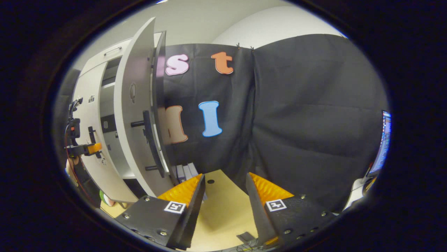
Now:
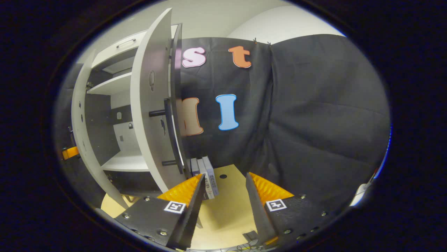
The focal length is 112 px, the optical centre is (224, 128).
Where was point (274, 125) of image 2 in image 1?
[258, 129]
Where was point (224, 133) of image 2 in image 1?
[208, 140]
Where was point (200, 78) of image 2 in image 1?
[183, 85]
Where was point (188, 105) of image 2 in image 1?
[171, 113]
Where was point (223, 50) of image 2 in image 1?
[206, 56]
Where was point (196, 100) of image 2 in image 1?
[179, 108]
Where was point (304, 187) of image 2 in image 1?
[294, 187]
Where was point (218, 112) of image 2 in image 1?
[201, 119]
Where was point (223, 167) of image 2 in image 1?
[210, 172]
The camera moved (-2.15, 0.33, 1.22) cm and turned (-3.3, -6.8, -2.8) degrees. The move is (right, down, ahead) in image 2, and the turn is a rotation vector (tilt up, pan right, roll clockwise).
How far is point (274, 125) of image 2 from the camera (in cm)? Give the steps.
In image 1: (258, 129)
Lens distortion: small
Corrected for the turn = (258, 129) rotated by (3.3, 6.8, 2.8) degrees = (273, 125)
Shift in x = 273 - 274 = -1 px, too small to triangulate
Depth ≈ 81.9 cm
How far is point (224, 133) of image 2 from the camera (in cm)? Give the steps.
In image 1: (208, 140)
Lens distortion: small
Corrected for the turn = (208, 140) rotated by (3.3, 6.8, 2.8) degrees = (221, 133)
Shift in x = 221 - 224 = -3 px, too small to triangulate
Depth ≈ 82.6 cm
